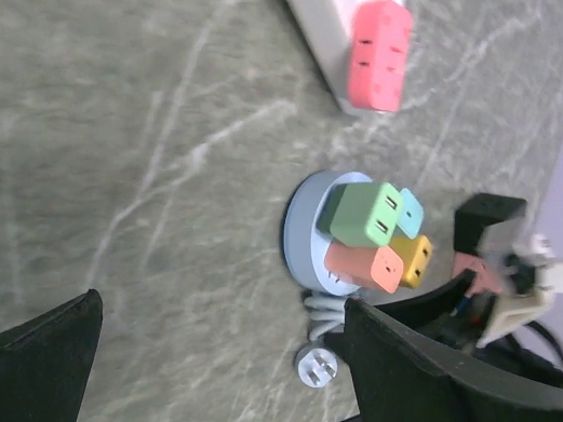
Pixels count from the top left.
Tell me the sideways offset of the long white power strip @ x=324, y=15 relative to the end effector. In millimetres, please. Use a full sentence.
The lateral shift required before the jaws line up with the long white power strip @ x=324, y=15 is 55 millimetres to the right.
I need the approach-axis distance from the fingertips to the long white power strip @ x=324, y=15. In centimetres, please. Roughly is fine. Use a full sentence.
The gripper's remaining advance to be level with the long white power strip @ x=324, y=15 is 19 centimetres.
